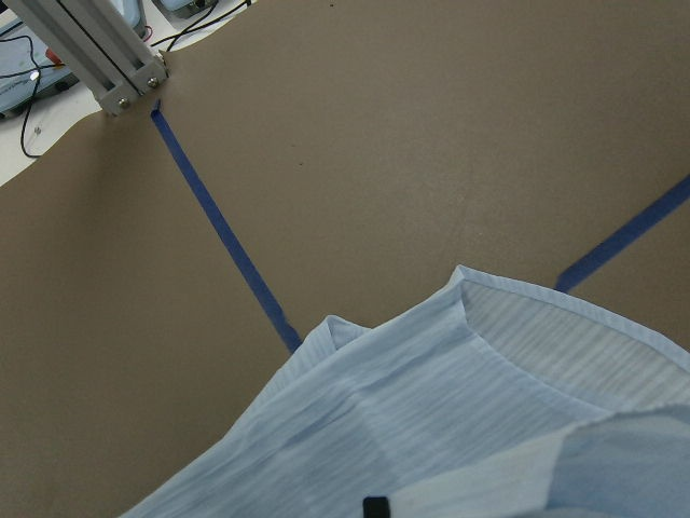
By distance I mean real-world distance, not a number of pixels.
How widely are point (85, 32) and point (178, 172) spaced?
135 mm

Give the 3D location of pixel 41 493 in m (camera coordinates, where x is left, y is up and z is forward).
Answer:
(0.188, -0.146, 0.306)

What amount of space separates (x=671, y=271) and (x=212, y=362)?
0.260m

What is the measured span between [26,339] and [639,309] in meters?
0.407

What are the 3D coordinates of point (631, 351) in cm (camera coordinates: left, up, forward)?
(-13.4, -4.4, 23.5)

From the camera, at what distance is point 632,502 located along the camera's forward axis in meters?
0.203

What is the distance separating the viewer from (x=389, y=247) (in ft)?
1.015

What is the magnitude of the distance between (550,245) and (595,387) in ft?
0.266

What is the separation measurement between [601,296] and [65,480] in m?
0.328

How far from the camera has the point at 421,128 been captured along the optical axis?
34.7 centimetres

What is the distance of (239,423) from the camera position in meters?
0.280

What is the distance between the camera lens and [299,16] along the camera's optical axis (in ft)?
1.495

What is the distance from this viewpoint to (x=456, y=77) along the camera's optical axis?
0.359 meters

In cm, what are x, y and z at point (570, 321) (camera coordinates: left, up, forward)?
(-11.2, -3.2, 24.9)

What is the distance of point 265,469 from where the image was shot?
0.264 meters

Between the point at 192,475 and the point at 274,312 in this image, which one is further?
the point at 274,312

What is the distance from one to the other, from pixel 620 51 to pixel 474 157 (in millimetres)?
118

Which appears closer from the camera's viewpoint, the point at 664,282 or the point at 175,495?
the point at 664,282

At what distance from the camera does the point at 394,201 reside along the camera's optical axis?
325 millimetres

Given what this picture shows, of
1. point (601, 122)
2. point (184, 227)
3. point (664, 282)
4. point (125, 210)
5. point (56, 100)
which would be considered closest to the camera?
point (664, 282)

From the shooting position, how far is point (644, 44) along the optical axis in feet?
1.049

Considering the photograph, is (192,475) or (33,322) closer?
(192,475)

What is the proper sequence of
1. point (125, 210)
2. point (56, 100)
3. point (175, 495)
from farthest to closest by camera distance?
point (56, 100) > point (125, 210) > point (175, 495)
